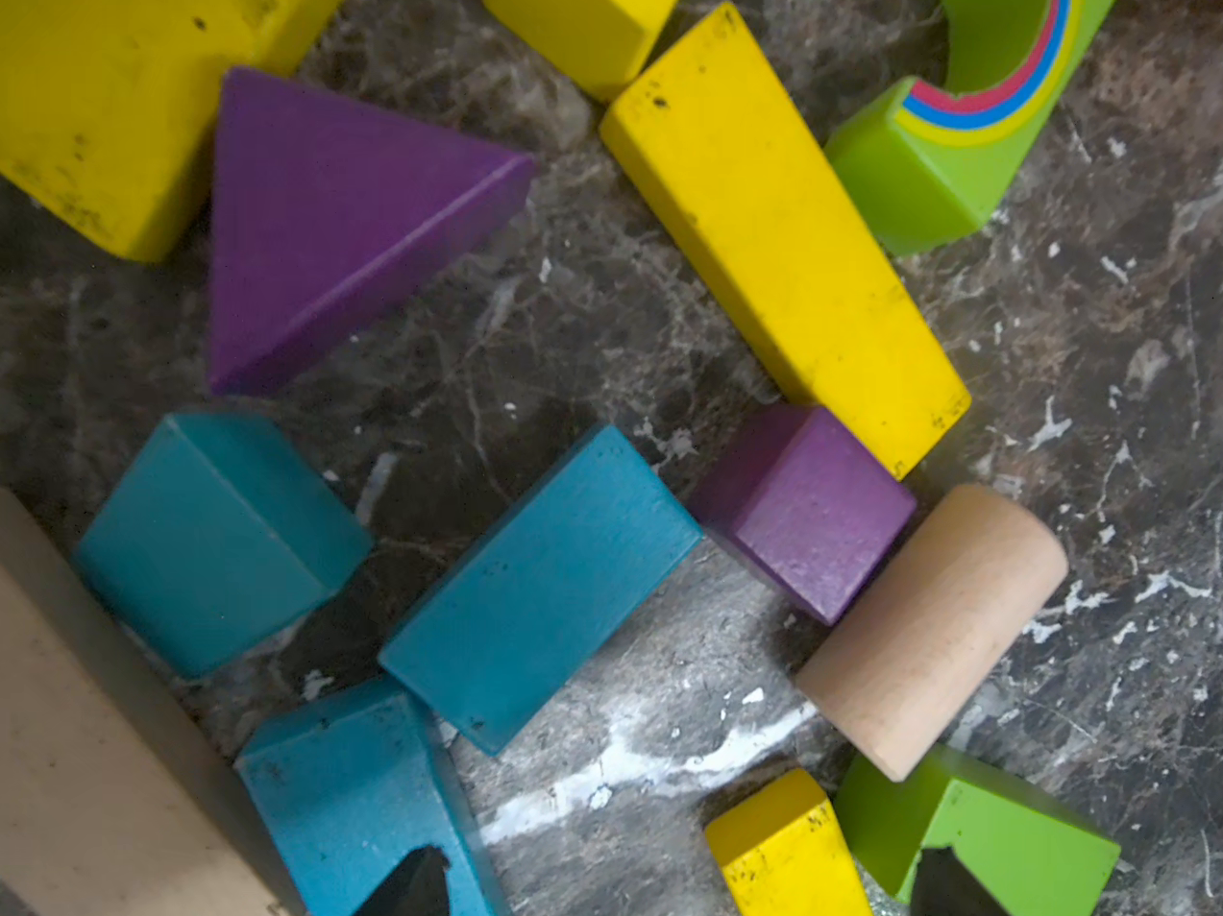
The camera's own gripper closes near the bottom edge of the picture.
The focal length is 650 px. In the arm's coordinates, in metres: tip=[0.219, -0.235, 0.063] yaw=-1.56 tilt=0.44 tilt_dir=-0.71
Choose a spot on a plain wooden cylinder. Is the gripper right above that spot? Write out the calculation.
Plain wooden cylinder: at (932, 625)
Going straight down, the gripper lands at: (606, 720)
Gap right in the image ≈ 0.064 m
Gap up in the image ≈ 0.023 m
Image right, in the arm's axes = (cos(yaw), sin(yaw)) = (cos(-1.56), sin(-1.56)) = (0.011, -1.000)
Image up, in the arm's axes = (-sin(yaw), cos(yaw)) = (1.000, 0.011)
Move = gap right × image right + gap up × image up = 0.064 × (0.011, -1.000) + 0.023 × (1.000, 0.011) = (0.024, -0.064) m
Target = tip + move = (0.219, -0.235) + (0.024, -0.064) = (0.243, -0.299) m
Length of the move = √(0.024² + (-0.064)²) = 0.068 m
Lined up (within 0.02 m)? 0.068 ≥ 0.02, so no
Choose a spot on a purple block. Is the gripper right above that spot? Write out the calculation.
Purple block: at (797, 501)
Going straight down, the gripper lands at: (606, 720)
Gap right in the image ≈ 0.031 m
Gap up in the image ≈ 0.049 m
Image right, in the arm's axes = (cos(yaw), sin(yaw)) = (cos(-1.56), sin(-1.56)) = (0.011, -1.000)
Image up, in the arm's axes = (-sin(yaw), cos(yaw)) = (1.000, 0.011)
Move = gap right × image right + gap up × image up = 0.031 × (0.011, -1.000) + 0.049 × (1.000, 0.011) = (0.049, -0.030) m
Target = tip + move = (0.219, -0.235) + (0.049, -0.030) = (0.268, -0.265) m
Length of the move = √(0.049² + (-0.030)²) = 0.057 m
Lined up (within 0.02 m)? 0.057 ≥ 0.02, so no
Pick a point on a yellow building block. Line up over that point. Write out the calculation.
Yellow building block: at (778, 845)
Going straight down, the gripper lands at: (606, 720)
Gap right in the image ≈ 0.037 m
Gap up in the image ≈ -0.027 m
Image right, in the arm's axes = (cos(yaw), sin(yaw)) = (cos(-1.56), sin(-1.56)) = (0.011, -1.000)
Image up, in the arm's axes = (-sin(yaw), cos(yaw)) = (1.000, 0.011)
Move = gap right × image right + gap up × image up = 0.037 × (0.011, -1.000) + (-0.027) × (1.000, 0.011) = (-0.027, -0.037) m
Target = tip + move = (0.219, -0.235) + (-0.027, -0.037) = (0.192, -0.272) m
Length of the move = √((-0.027)² + (-0.037)²) = 0.046 m
Lined up to begin with (within 0.02 m)? 0.046 ≥ 0.02, so no
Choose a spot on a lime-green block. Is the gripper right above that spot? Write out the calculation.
Lime-green block: at (1035, 853)
Going straight down, the gripper lands at: (606, 720)
Gap right in the image ≈ 0.096 m
Gap up in the image ≈ -0.032 m
Image right, in the arm's axes = (cos(yaw), sin(yaw)) = (cos(-1.56), sin(-1.56)) = (0.011, -1.000)
Image up, in the arm's axes = (-sin(yaw), cos(yaw)) = (1.000, 0.011)
Move = gap right × image right + gap up × image up = 0.096 × (0.011, -1.000) + (-0.032) × (1.000, 0.011) = (-0.031, -0.096) m
Target = tip + move = (0.219, -0.235) + (-0.031, -0.096) = (0.188, -0.331) m
Length of the move = √((-0.031)² + (-0.096)²) = 0.101 m
Lined up (within 0.02 m)? 0.101 ≥ 0.02, so no
